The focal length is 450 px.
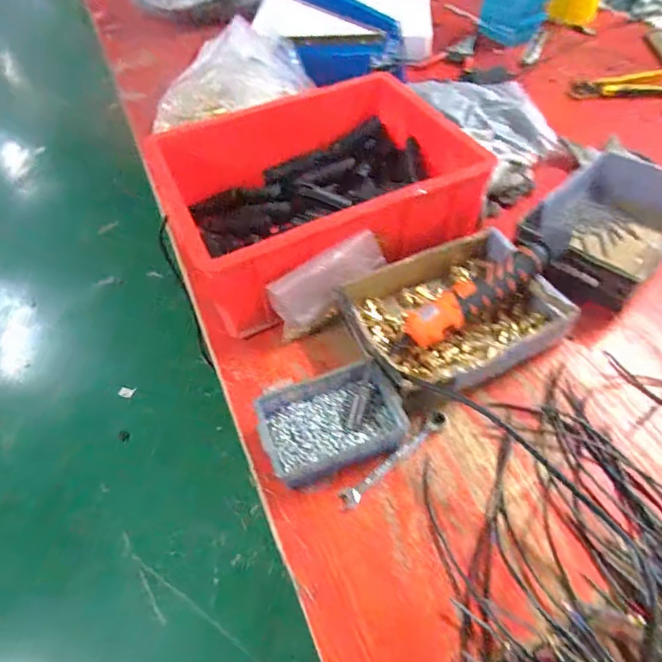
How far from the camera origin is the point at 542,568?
1.381 ft

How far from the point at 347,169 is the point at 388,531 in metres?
0.538

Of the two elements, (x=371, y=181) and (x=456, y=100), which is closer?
(x=371, y=181)

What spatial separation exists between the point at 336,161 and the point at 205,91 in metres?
0.370

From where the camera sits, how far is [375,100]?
74.3 centimetres

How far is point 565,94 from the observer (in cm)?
98.6

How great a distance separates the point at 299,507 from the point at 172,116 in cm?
79.0

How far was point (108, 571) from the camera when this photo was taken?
1230mm

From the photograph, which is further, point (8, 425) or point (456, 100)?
point (8, 425)

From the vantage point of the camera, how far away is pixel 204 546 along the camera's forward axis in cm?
122.6

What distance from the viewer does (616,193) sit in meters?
0.704

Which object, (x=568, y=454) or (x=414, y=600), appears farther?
(x=568, y=454)

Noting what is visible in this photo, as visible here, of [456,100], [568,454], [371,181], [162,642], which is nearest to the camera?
[568,454]

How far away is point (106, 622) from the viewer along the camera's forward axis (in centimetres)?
119.1

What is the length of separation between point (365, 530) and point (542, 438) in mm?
217

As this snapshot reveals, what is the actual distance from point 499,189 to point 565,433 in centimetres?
41.2

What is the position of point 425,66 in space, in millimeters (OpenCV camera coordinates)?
(206, -576, 991)

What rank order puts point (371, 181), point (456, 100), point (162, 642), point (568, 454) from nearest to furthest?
point (568, 454) → point (371, 181) → point (456, 100) → point (162, 642)

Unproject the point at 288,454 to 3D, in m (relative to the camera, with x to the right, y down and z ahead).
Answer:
(-0.045, 0.129, 0.474)

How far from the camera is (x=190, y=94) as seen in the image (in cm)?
89.3

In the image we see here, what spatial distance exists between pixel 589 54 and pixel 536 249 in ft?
2.846

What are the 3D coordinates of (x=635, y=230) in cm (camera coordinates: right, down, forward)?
(45.5, -15.0, 67.9)

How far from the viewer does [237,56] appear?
836 mm
